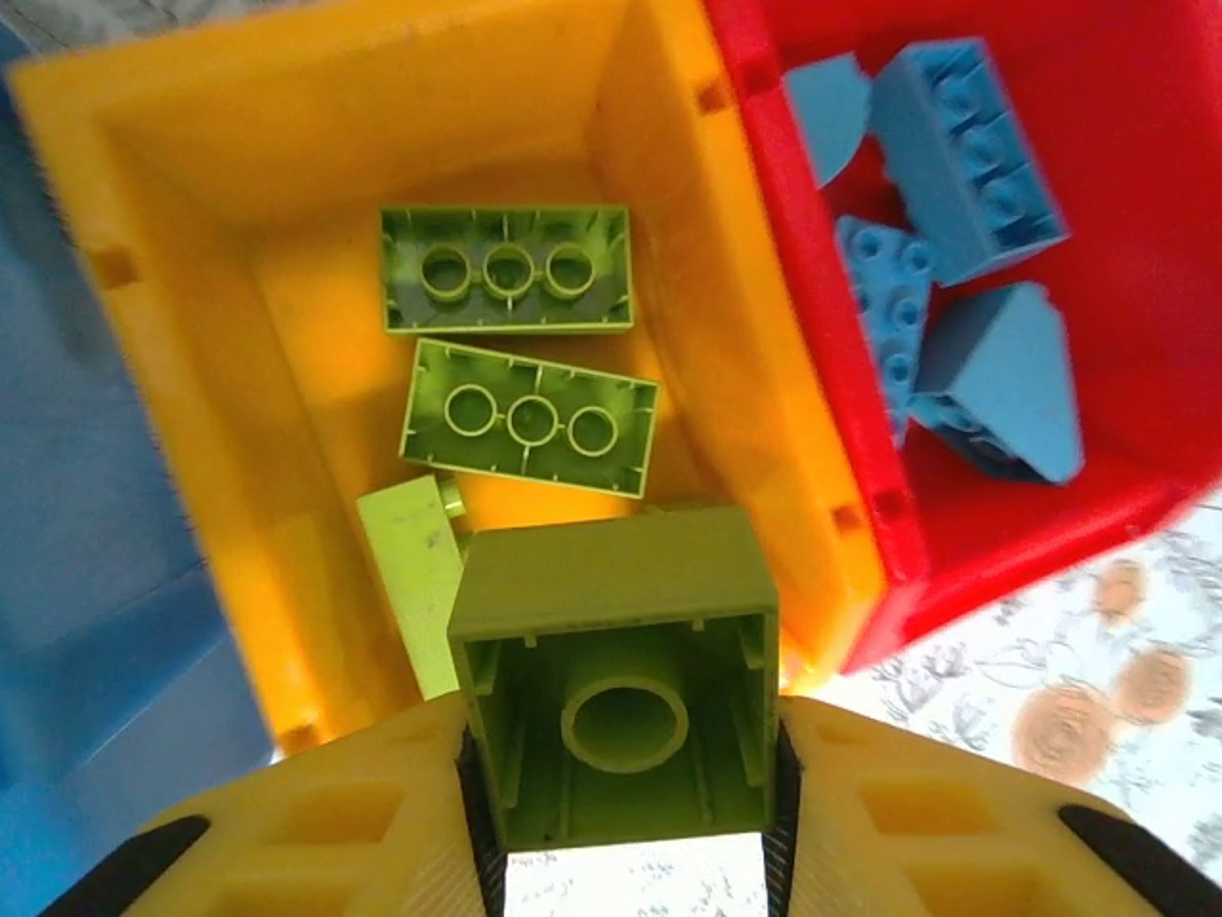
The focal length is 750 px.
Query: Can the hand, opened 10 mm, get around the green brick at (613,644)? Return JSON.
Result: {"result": false}
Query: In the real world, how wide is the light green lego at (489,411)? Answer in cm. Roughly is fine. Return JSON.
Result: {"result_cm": 3}
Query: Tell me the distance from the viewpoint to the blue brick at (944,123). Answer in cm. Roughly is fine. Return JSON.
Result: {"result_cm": 21}
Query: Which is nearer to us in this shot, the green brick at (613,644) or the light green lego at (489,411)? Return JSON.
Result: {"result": "green brick"}
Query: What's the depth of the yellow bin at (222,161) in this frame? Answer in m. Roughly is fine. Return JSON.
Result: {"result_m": 0.15}
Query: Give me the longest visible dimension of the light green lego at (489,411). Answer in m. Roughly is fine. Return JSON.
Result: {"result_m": 0.06}
